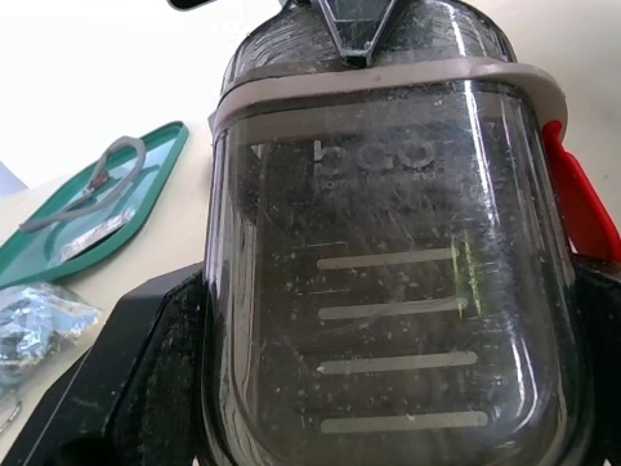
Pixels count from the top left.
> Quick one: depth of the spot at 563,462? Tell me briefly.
I'd say 3 in.
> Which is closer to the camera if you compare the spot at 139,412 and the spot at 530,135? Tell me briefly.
the spot at 139,412
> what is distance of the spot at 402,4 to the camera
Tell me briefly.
The spot at 402,4 sits about 4 in away.
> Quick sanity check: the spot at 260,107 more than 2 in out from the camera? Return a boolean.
True
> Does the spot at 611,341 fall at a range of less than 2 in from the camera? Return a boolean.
False
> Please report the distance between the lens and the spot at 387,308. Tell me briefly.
It's about 3 in away.
